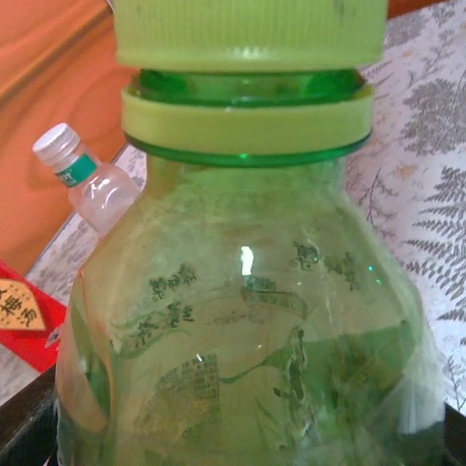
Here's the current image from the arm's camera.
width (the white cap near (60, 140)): 0.039 meters
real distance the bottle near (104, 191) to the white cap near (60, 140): 0.060 meters
